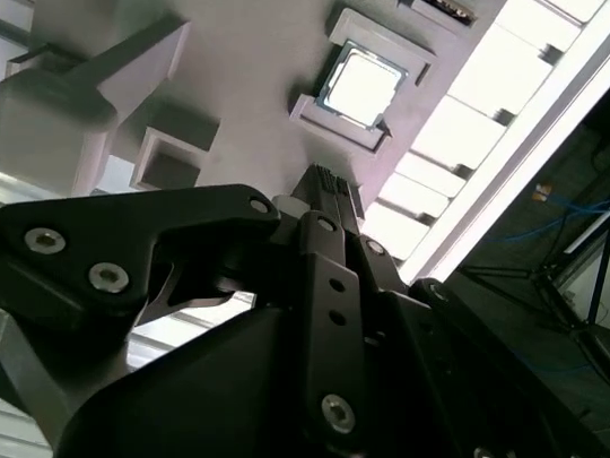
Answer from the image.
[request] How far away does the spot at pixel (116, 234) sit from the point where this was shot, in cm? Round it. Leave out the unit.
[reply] 8
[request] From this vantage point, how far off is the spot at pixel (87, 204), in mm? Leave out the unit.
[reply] 86
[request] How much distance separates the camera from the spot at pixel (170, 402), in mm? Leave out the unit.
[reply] 62
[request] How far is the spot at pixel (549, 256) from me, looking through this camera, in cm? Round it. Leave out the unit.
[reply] 135
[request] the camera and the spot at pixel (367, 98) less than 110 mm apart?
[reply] no
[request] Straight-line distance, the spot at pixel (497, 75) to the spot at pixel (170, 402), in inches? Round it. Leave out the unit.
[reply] 10
